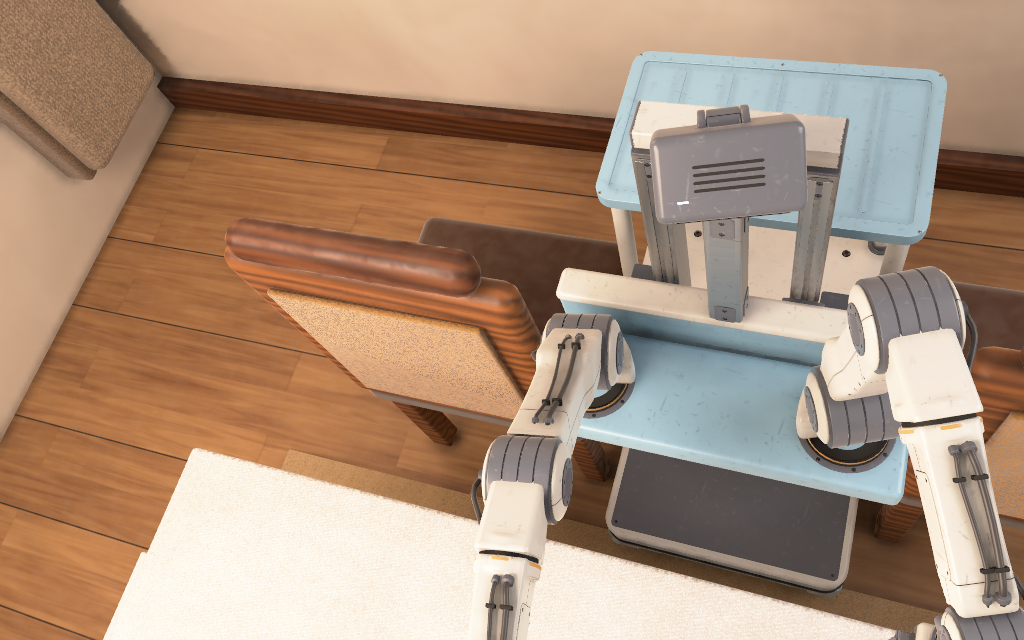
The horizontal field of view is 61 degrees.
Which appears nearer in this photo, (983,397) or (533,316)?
(983,397)

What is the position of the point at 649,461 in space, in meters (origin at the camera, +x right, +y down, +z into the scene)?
(0.338, 0.348, 2.147)

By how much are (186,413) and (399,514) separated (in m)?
1.386

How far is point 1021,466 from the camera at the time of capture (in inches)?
52.58

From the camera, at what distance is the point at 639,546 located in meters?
2.130

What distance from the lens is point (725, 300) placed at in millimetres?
1197

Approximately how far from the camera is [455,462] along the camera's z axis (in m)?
2.509

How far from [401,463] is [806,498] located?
44.55 inches

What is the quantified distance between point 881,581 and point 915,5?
136.6cm

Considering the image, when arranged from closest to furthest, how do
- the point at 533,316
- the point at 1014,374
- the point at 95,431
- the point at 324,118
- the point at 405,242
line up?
1. the point at 1014,374
2. the point at 405,242
3. the point at 533,316
4. the point at 95,431
5. the point at 324,118

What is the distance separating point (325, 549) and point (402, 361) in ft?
1.281

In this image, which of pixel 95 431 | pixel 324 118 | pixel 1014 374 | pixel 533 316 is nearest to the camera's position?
pixel 1014 374

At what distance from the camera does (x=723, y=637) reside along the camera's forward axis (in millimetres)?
1457

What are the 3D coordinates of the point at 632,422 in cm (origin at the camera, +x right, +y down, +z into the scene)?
(17.9, 15.3, 130.0)

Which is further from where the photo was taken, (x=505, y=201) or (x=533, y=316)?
(x=505, y=201)

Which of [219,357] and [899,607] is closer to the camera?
[899,607]

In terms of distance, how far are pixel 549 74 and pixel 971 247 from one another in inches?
51.12

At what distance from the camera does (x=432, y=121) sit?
2.971m

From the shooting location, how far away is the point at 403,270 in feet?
4.395

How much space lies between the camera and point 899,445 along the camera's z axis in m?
1.199

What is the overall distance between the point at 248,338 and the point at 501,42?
1.243m

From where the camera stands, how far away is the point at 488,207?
2.860 meters

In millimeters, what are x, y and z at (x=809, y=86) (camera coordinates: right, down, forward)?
(481, -378, 1414)
